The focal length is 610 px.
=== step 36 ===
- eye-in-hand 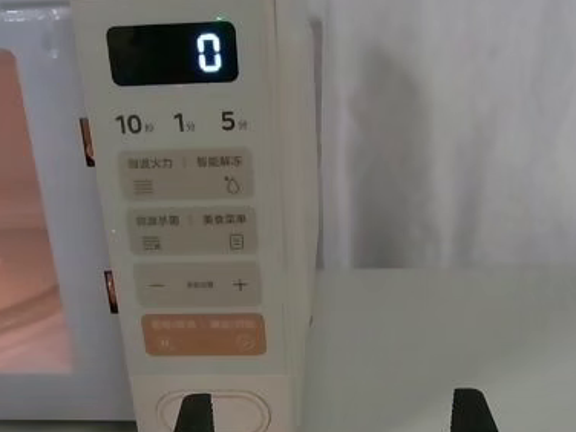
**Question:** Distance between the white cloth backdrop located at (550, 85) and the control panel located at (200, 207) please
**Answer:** 0.433 m

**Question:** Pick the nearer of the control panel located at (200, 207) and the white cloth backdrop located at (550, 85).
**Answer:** the control panel

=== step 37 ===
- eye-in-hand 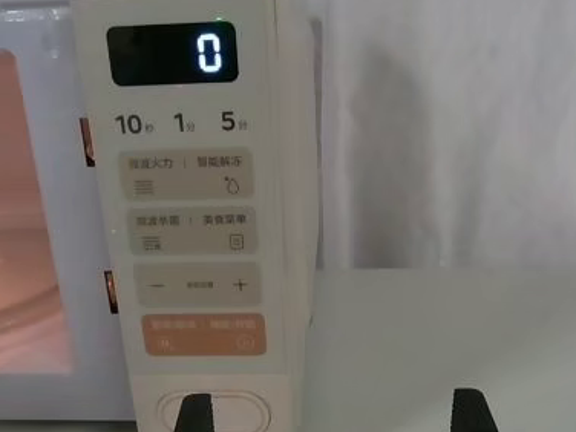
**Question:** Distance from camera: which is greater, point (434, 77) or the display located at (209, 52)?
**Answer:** point (434, 77)

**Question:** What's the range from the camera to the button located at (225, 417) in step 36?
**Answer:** 0.308 m

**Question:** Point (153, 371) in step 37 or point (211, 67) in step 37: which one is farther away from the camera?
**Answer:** point (153, 371) in step 37

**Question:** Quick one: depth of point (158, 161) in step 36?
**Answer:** 0.262 m

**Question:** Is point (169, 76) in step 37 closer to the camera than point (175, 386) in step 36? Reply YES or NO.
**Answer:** YES

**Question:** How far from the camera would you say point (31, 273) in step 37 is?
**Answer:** 0.458 m

